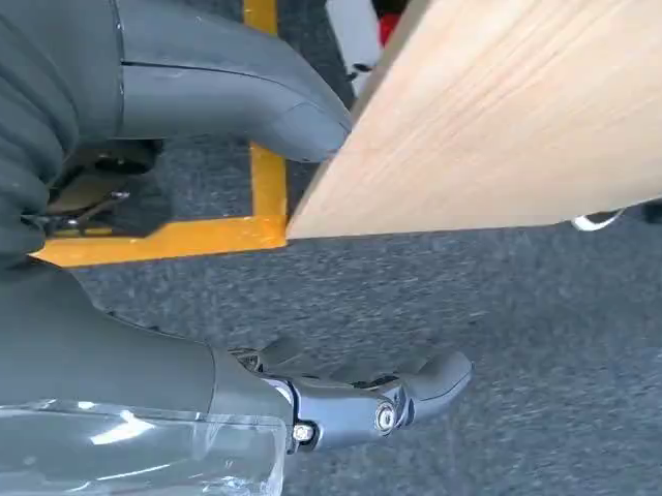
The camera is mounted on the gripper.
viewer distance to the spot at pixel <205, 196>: 79.0 centimetres
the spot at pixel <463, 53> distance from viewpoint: 22.5 centimetres
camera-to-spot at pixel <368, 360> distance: 81.0 centimetres
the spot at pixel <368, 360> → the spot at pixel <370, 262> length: 17.7 centimetres
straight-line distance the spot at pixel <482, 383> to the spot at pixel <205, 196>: 61.9 centimetres
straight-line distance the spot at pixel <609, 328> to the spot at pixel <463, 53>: 90.1 centimetres
